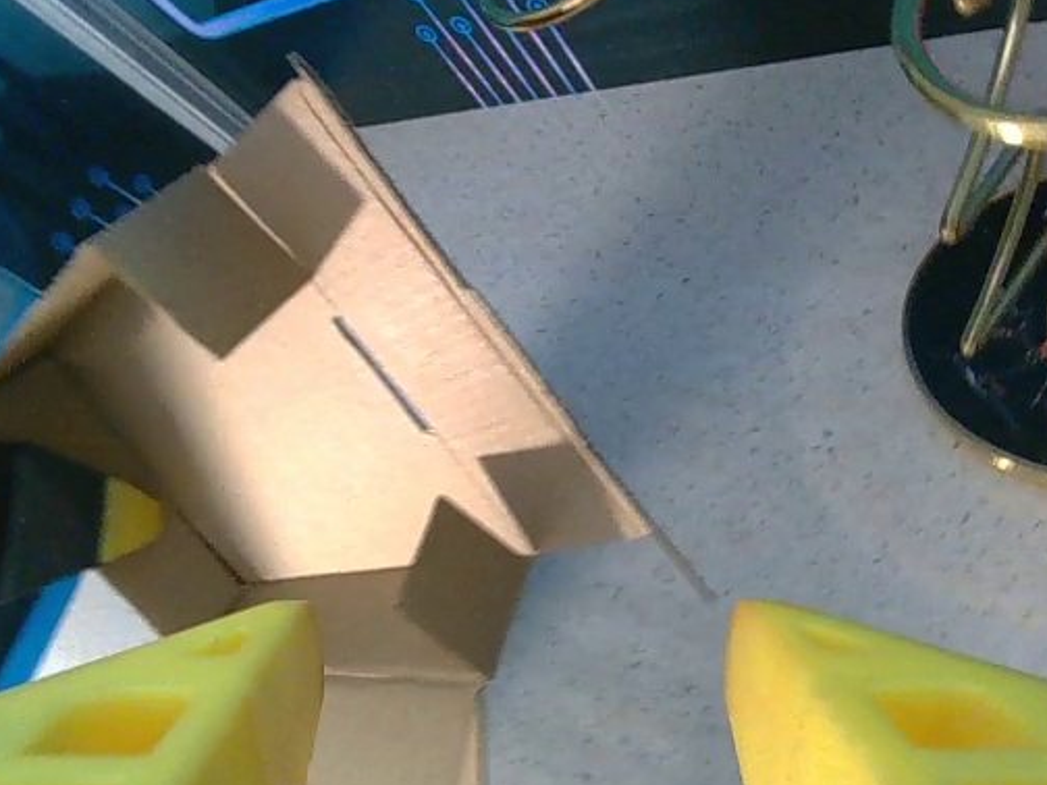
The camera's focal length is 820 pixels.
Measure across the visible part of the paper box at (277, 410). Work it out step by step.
True span ≈ 15.0 cm
Endpoints: (124, 218), (489, 676)
Span in pixels = √((489 − 124)² + (676 − 218)²) = 586 px
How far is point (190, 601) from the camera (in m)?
0.355
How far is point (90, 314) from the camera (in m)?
0.288
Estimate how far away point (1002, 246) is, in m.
0.254
